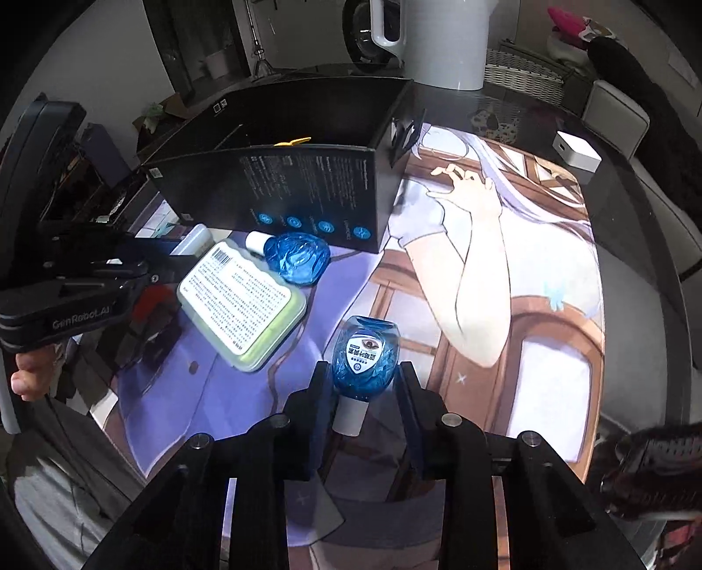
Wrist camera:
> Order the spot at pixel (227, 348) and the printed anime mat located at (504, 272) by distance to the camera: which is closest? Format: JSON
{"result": "spot at pixel (227, 348)"}
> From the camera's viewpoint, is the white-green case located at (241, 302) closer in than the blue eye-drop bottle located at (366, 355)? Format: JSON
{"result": false}
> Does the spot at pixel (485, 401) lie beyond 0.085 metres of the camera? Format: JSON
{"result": true}
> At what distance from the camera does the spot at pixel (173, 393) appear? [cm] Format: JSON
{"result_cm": 12.8}
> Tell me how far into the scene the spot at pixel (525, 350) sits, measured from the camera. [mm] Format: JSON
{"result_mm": 129}
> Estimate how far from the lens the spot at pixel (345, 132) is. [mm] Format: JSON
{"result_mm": 198}
